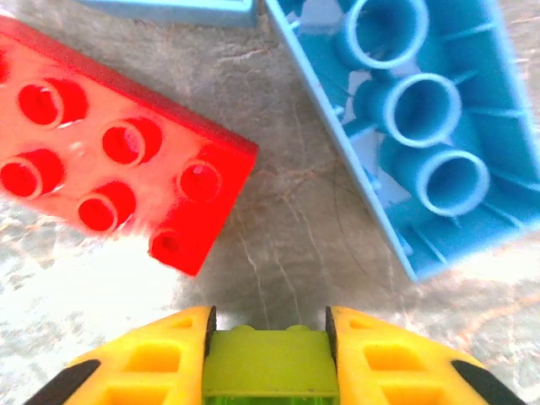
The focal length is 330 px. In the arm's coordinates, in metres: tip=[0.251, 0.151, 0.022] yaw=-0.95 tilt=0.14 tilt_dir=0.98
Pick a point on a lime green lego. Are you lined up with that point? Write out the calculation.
Lime green lego: at (267, 367)
Where the gripper would land: (274, 323)
Error right in the picture: about -0.001 m
Error up in the picture: about 0.003 m
Picture right, in the arm's axes = (cos(yaw), sin(yaw)) = (cos(-0.95), sin(-0.95)) = (0.582, -0.813)
Picture up, in the arm's axes = (-sin(yaw), cos(yaw)) = (0.813, 0.582)
Move = error right * picture right + error up * picture up = -0.001 * (0.582, -0.813) + 0.003 * (0.813, 0.582) = (0.002, 0.003) m
Goal = tip + move = (0.251, 0.151) + (0.002, 0.003) = (0.253, 0.154) m
Length of the move = sqrt(0.002^2 + 0.003^2) = 0.004 m
Lined up (within 0.02 m)? 0.004 < 0.02, so yes
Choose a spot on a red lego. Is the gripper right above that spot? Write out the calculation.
Red lego: at (110, 160)
Where the gripper would land: (274, 323)
Error right in the picture: about -0.032 m
Error up in the picture: about 0.050 m
Picture right, in the arm's axes = (cos(yaw), sin(yaw)) = (cos(-0.95), sin(-0.95)) = (0.582, -0.813)
Picture up, in the arm's axes = (-sin(yaw), cos(yaw)) = (0.813, 0.582)
Move = error right * picture right + error up * picture up = -0.032 * (0.582, -0.813) + 0.050 * (0.813, 0.582) = (0.022, 0.055) m
Goal = tip + move = (0.251, 0.151) + (0.022, 0.055) = (0.273, 0.206) m
Length of the move = sqrt(0.022^2 + 0.055^2) = 0.059 m
Lined up (within 0.02 m)? 0.059 >= 0.02, so no
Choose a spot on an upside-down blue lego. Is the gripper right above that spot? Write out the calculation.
Upside-down blue lego: at (422, 126)
Where the gripper would land: (274, 323)
Error right in the picture: about 0.029 m
Error up in the picture: about 0.056 m
Picture right, in the arm's axes = (cos(yaw), sin(yaw)) = (cos(-0.95), sin(-0.95)) = (0.582, -0.813)
Picture up, in the arm's axes = (-sin(yaw), cos(yaw)) = (0.813, 0.582)
Move = error right * picture right + error up * picture up = 0.029 * (0.582, -0.813) + 0.056 * (0.813, 0.582) = (0.062, 0.009) m
Goal = tip + move = (0.251, 0.151) + (0.062, 0.009) = (0.313, 0.160) m
Length of the move = sqrt(0.062^2 + 0.009^2) = 0.063 m
Lined up (within 0.02 m)? 0.063 >= 0.02, so no
